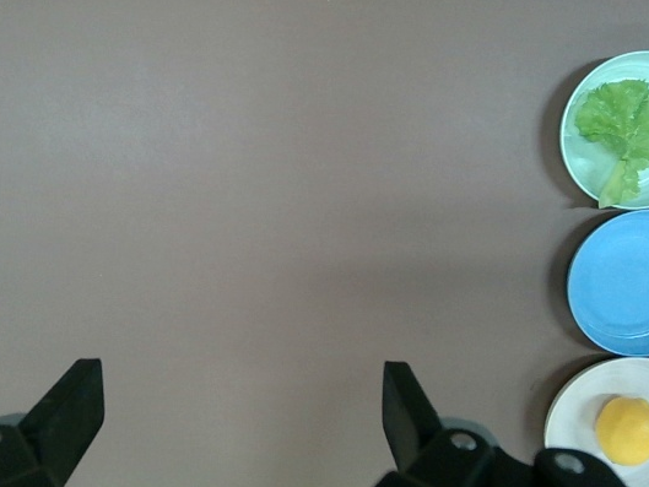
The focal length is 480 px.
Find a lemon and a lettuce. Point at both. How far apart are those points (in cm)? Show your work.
Lemon: pixel (627, 428), depth ≈ 61.5 cm
Lettuce: pixel (621, 122), depth ≈ 60.5 cm
Gap in the image plane ≈ 39.8 cm
Depth gap = 61.5 - 60.5 = 1.0 cm
Distance = √(gap in the image plane² + depth gap²) = √(39.8² + 1.0²) = 39.8 cm
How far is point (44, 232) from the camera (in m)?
0.643
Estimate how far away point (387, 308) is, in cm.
64.9
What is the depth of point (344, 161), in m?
0.629
